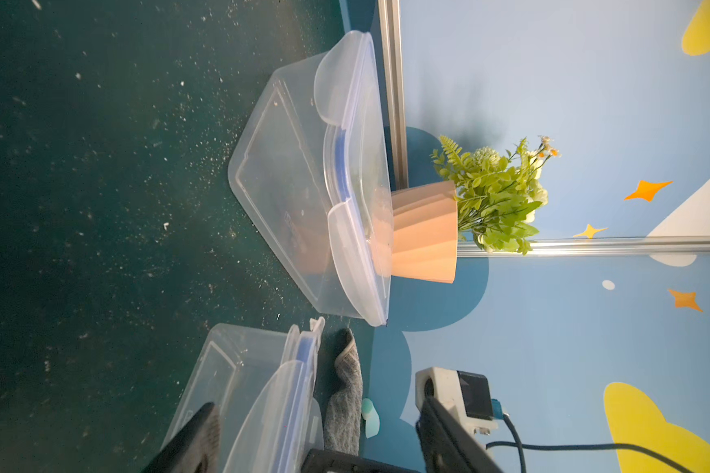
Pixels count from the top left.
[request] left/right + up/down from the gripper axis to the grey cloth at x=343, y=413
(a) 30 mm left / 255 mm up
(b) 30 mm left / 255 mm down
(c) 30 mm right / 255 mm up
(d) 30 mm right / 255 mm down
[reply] d
